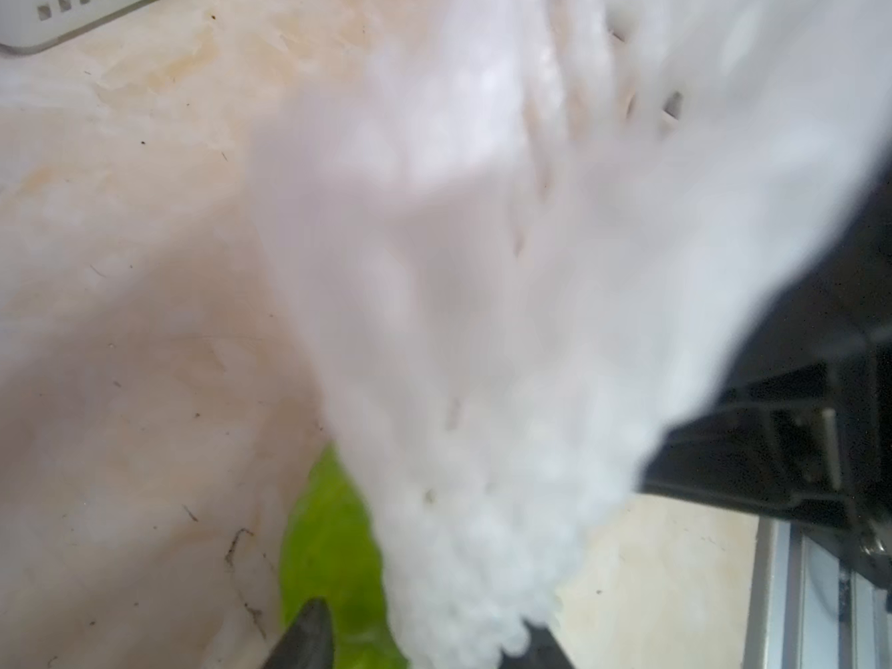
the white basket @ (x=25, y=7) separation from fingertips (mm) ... 267
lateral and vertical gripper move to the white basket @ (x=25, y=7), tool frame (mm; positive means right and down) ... -162, -128
